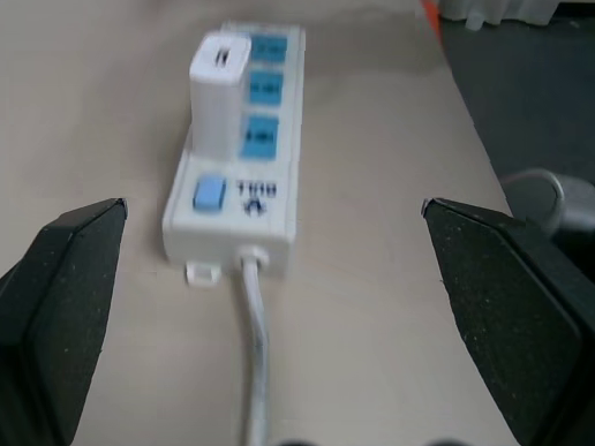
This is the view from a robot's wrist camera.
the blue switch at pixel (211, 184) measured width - 0.5 in
